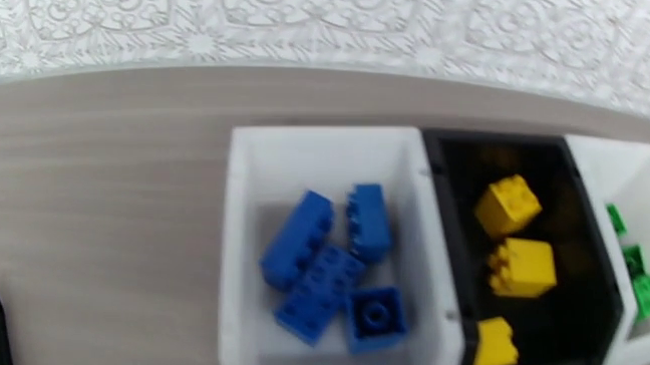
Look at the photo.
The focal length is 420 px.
Query: If someone subtracted the length of the black bin near [565, 328] from the length of the blue lego near [289, 254] and got a positive number, did they make an error?
a: no
b: yes
Result: b: yes
Query: Would choosing the blue lego near [289, 254] be an error if the request was for whichever of the blue lego near [289, 254] and the yellow brick near [510, 205] is further left in the image?
a: no
b: yes
Result: a: no
Query: If a slot were cut just big enough for the black bin near [565, 328] to pass through lying flat, could the blue lego near [289, 254] also pass through it?
a: yes
b: no
Result: a: yes
Query: If the yellow brick near [510, 205] and the blue lego near [289, 254] got mixed up and traded places, where would the yellow brick near [510, 205] sit relative to the blue lego near [289, 254] afterward, right or left?
a: right
b: left
Result: b: left
Query: If the black bin near [565, 328] were pushed a little toward the right edge of the frame, would it get farther from the centre?
a: no
b: yes
Result: b: yes
